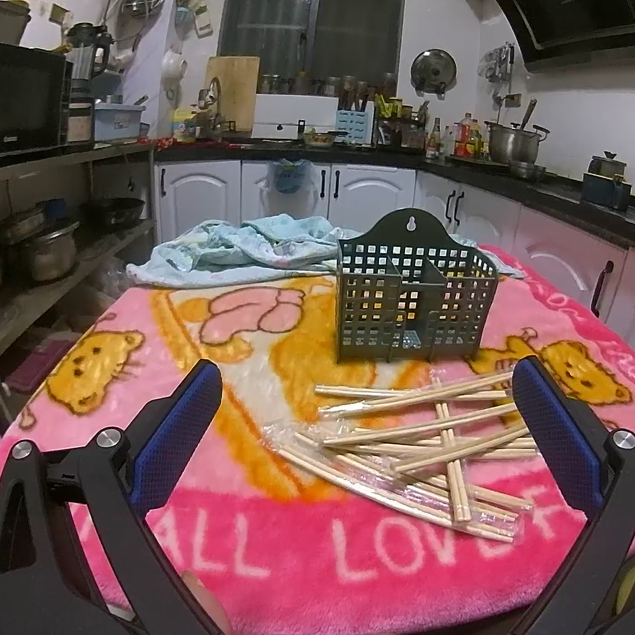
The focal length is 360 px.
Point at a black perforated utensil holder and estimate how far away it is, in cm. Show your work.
Pixel: (415, 293)
Edge pixels: (417, 209), (417, 357)
Size in pixels = 357 - 209 = 148 px
Real size ≈ 17.3 cm
Distance from the camera = focal length · real size / size in pixels = 360 · 17.3 / 148 = 42.1 cm
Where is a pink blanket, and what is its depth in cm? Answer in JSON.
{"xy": [299, 559], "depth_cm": 16.7}
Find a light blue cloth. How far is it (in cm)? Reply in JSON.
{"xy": [219, 253], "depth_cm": 58.0}
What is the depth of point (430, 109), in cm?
205.7
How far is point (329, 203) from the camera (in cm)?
161.7
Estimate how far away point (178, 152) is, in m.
1.393
